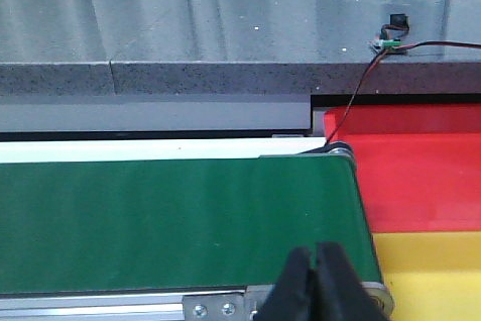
After a vertical cut through the gripper's center, which piece, left or right, should I keep to get rid of the green belt @ (172, 220)?

right

Splitting the image down the middle, would the left piece hold more or less of the red tray @ (475, 177) than the right piece?

less

